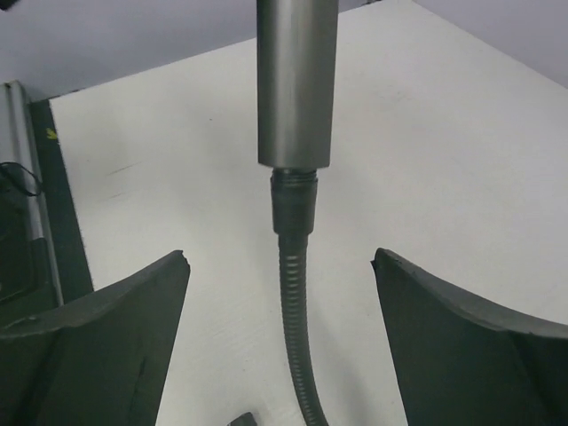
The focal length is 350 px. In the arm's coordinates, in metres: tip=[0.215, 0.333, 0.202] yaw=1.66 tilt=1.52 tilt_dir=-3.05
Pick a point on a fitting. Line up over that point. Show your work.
Fitting: pixel (293, 200)
Where the gripper would land: (289, 367)
Offset right in the picture ≈ 0.005 m
Offset up in the picture ≈ 0.015 m
Picture right, in the arm's axes = (cos(yaw), sin(yaw)) = (cos(1.66), sin(1.66)) = (-0.089, 0.996)
Picture up, in the arm's axes = (-sin(yaw), cos(yaw)) = (-0.996, -0.089)
Move = offset right × picture right + offset up × picture up = 0.005 × (-0.089, 0.996) + 0.015 × (-0.996, -0.089) = (-0.015, 0.004) m
Goal = tip + move = (0.215, 0.333) + (-0.015, 0.004) = (0.200, 0.337) m
Length of the move = √((-0.015)² + 0.004²) = 0.016 m
Lined up to begin with (within 0.02 m)? 0.016 < 0.02, so yes
